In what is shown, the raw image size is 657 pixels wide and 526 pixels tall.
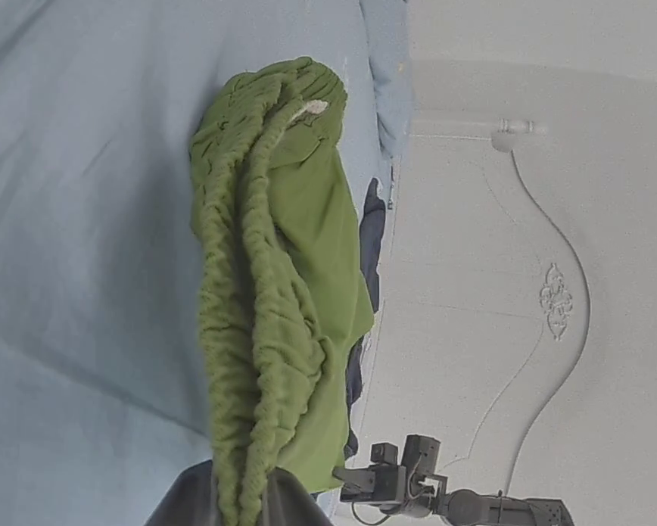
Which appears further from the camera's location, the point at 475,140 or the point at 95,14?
the point at 475,140

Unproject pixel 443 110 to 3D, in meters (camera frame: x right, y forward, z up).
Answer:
(0.495, 1.591, 0.626)

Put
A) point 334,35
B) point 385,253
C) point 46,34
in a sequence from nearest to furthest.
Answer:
point 46,34 < point 334,35 < point 385,253

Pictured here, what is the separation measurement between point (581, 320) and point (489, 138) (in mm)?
721

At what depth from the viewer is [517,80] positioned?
5.413 ft

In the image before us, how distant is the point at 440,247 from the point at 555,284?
1.194ft

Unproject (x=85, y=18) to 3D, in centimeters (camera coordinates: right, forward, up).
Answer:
(-7.4, 9.8, 8.1)

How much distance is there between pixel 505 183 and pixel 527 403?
2.339ft

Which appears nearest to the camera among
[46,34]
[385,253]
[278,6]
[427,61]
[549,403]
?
[46,34]

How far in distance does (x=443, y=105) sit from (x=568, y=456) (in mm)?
1353

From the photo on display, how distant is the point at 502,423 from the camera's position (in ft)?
3.210

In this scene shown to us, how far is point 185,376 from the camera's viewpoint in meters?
0.189

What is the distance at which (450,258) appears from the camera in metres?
1.217

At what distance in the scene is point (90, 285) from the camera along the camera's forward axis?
12.0cm

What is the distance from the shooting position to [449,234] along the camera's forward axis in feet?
4.120

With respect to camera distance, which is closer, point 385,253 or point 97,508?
point 97,508

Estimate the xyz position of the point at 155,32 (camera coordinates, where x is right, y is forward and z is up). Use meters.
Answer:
(-0.066, 0.134, 0.094)

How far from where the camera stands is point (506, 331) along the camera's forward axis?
3.566 feet

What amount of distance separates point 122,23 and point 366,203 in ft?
2.360

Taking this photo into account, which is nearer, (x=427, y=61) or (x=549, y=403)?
(x=549, y=403)

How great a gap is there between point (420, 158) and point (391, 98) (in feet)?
1.938

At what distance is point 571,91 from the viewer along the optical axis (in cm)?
153.9

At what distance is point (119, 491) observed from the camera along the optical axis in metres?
0.140
